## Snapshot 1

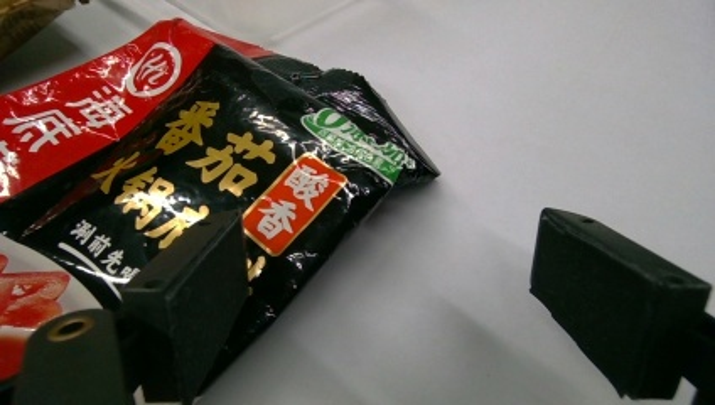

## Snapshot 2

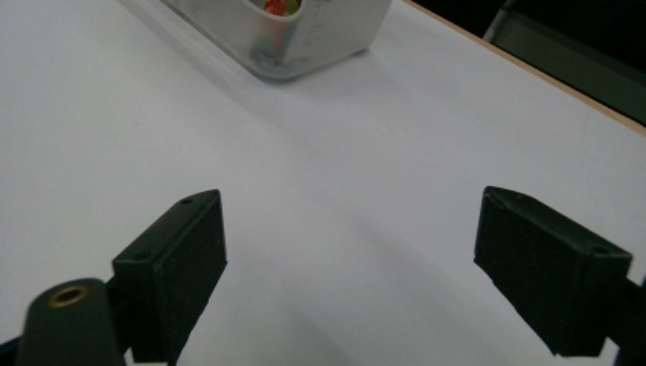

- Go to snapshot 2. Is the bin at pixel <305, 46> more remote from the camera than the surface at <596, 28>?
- No.
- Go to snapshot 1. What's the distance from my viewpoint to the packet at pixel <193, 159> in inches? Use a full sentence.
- The distance between the lens and the packet at pixel <193, 159> is 4.6 inches.
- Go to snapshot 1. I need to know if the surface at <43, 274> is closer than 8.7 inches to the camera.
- Yes.
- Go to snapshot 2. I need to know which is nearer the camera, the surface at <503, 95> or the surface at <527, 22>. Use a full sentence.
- Looking at the surface at <503, 95> and the surface at <527, 22>, the camera sits closer to the surface at <503, 95>.
